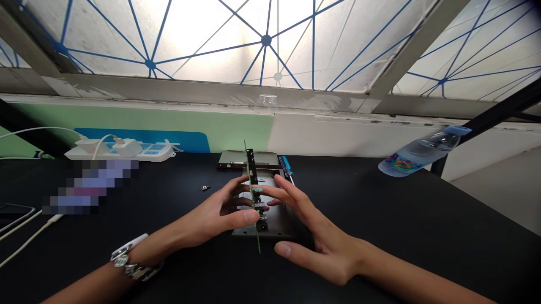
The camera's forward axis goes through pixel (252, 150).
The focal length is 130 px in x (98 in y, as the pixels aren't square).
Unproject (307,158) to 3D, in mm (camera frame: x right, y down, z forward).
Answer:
(208, 38, 504)

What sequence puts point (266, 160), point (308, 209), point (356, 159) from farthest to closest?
1. point (356, 159)
2. point (266, 160)
3. point (308, 209)

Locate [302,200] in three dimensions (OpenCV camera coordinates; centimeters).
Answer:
(6.0, 8.0, 16.1)

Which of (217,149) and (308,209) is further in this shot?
(217,149)

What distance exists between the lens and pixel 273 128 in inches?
15.00

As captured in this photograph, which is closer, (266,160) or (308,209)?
(308,209)

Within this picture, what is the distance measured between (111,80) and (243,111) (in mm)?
850

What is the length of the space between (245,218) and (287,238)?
0.140m

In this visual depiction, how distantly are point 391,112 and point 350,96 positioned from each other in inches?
8.47

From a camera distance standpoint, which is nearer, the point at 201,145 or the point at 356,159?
the point at 201,145

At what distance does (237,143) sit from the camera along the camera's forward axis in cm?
42.4

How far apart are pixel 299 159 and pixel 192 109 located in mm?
411

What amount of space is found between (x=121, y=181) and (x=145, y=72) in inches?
16.34

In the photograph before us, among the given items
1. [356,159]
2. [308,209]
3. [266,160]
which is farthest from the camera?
[356,159]

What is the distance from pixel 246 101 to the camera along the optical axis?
0.377 m

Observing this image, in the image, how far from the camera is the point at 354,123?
1.252 feet

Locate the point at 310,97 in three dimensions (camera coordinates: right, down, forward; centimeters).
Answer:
(16.3, -20.0, 37.6)

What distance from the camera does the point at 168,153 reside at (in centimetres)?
38.1

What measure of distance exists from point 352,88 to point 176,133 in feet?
1.721

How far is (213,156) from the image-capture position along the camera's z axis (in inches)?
17.56

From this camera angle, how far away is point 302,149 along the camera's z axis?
0.445 metres

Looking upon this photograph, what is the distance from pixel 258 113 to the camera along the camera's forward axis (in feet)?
1.115

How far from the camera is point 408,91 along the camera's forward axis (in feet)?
1.421
